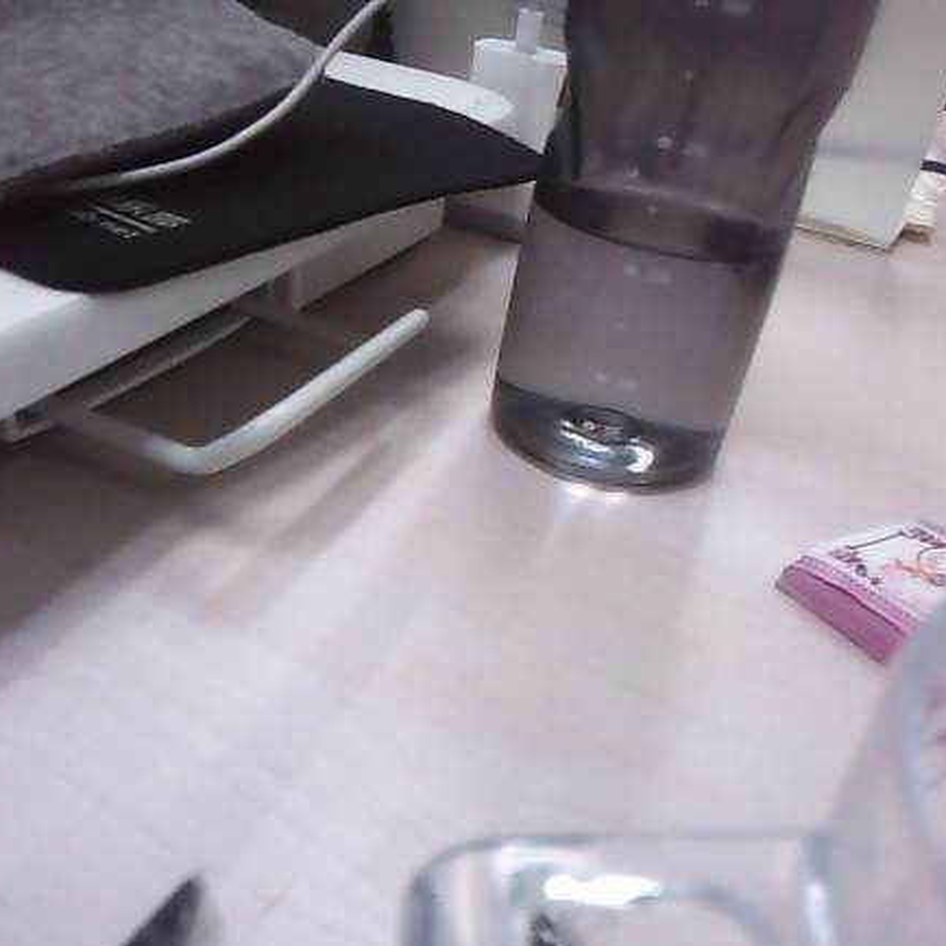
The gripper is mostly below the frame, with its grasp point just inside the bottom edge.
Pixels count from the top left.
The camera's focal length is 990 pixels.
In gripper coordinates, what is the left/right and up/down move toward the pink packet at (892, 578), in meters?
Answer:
Right by 0.116 metres and down by 0.050 metres.
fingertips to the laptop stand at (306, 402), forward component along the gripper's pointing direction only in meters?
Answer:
~0.142 metres.
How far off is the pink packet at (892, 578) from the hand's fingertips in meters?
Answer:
~0.191 metres.
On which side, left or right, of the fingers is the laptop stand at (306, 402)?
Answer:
Left.
